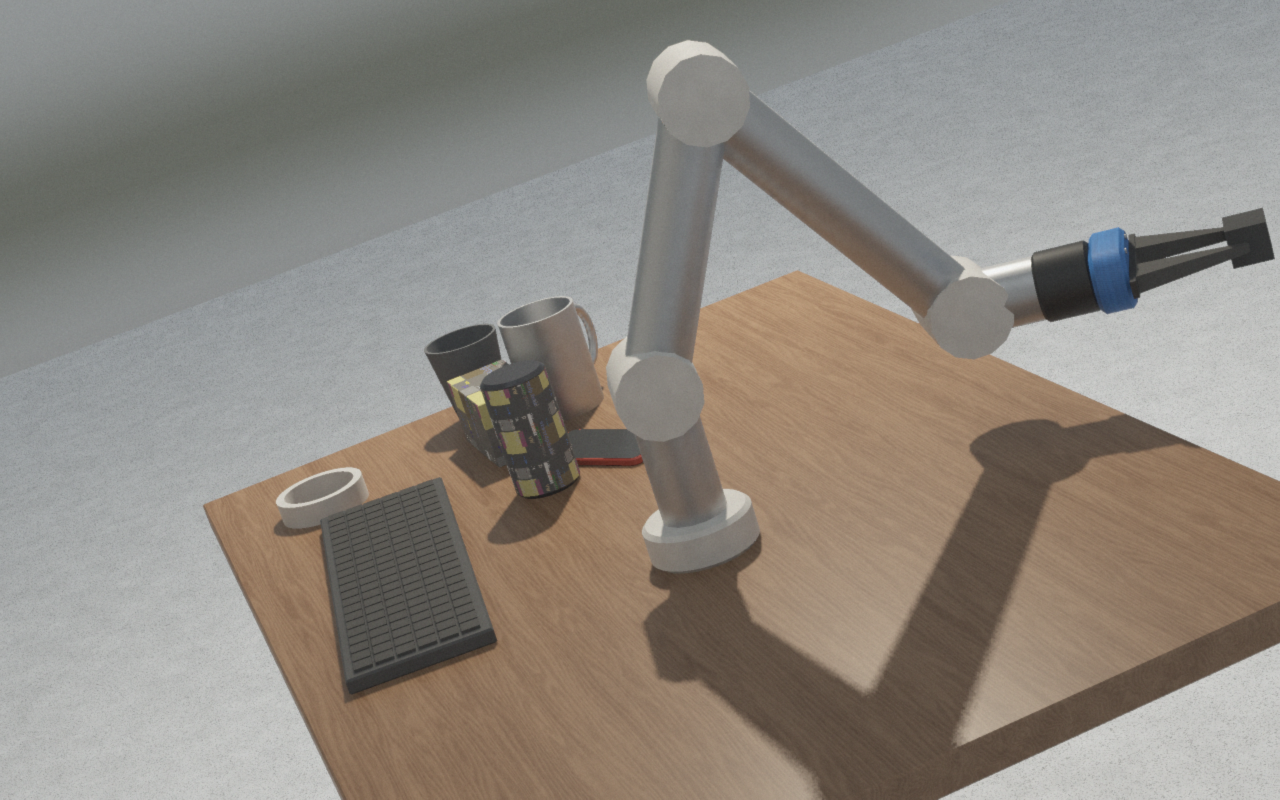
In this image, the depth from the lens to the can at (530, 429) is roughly 2.2 metres.
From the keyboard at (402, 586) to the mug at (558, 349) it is 0.4 metres.
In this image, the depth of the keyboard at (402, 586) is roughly 2.0 metres.
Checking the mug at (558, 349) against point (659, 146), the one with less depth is point (659, 146).
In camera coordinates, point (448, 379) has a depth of 2.4 metres.
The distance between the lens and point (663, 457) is 1.9 metres.
